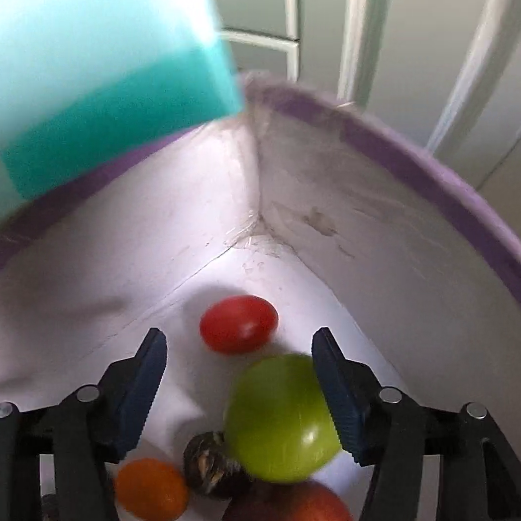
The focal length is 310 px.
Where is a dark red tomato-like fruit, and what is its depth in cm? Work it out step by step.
Position in the image: (241, 323)
Endpoints: (199, 324), (277, 324)
Apparent size = 277 − 199 = 78 px
Physical size ≈ 4.3 cm
Depth = focal length × physical size ÷ apparent size = 310 × 4.3 ÷ 78 = 17.1 cm
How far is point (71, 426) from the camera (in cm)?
6.2
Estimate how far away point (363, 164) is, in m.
0.094
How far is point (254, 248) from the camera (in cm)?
18.8
